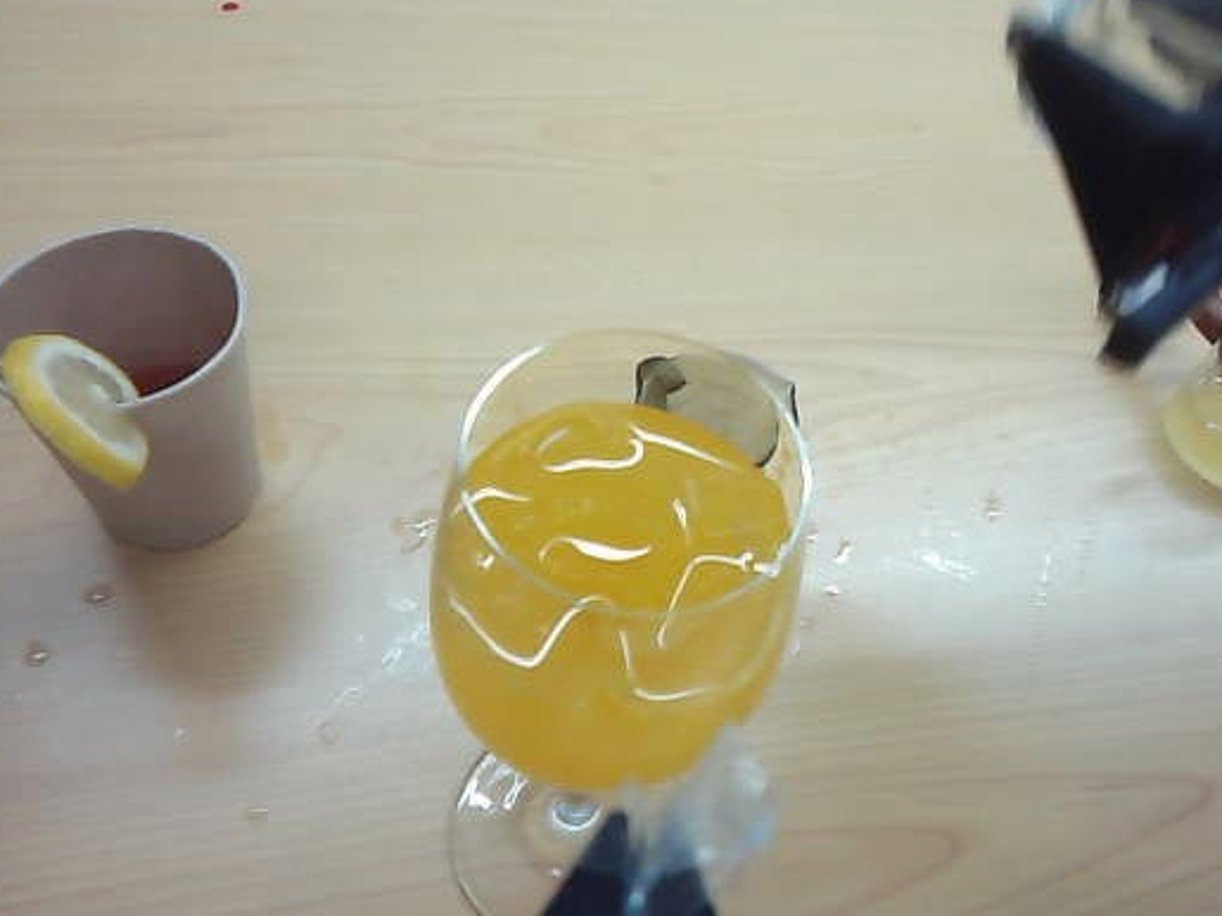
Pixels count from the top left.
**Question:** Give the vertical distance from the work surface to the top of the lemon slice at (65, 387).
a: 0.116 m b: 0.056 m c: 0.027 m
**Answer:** a

